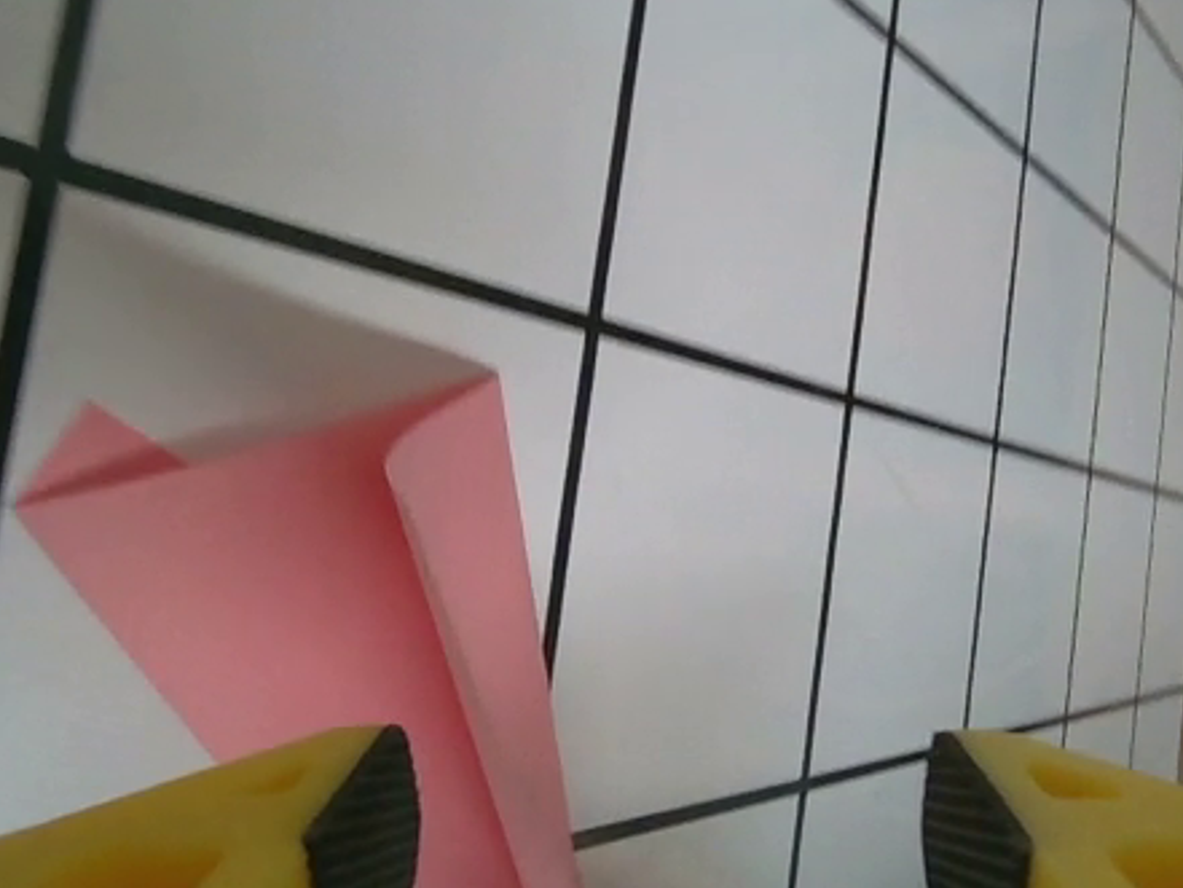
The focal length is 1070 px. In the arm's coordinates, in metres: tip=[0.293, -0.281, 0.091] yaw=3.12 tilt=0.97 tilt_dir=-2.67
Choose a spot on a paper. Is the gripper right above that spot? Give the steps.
Paper: pixel (323, 578)
Spot straight below the gripper: (187, 616)
Error right in the picture ≈ 0.022 m
Error up in the picture ≈ 0.001 m
Picture right, in the arm's axes = (cos(yaw), sin(yaw)) = (cos(3.12), sin(3.12)) = (-1.000, 0.022)
Picture up, in the arm's axes = (-sin(yaw), cos(yaw)) = (-0.022, -1.000)
Move = error right · picture right + error up · picture up = 0.022 · (-1.000, 0.022) + 0.001 · (-0.022, -1.000) = (-0.022, -0.001) m
New position = tip + move = (0.293, -0.281) + (-0.022, -0.001) = (0.271, -0.282) m
Distance to move = √((-0.022)² + (-0.001)²) = 0.022 m
Lined up (within 0.02 m)? 0.022 ≥ 0.02, so no
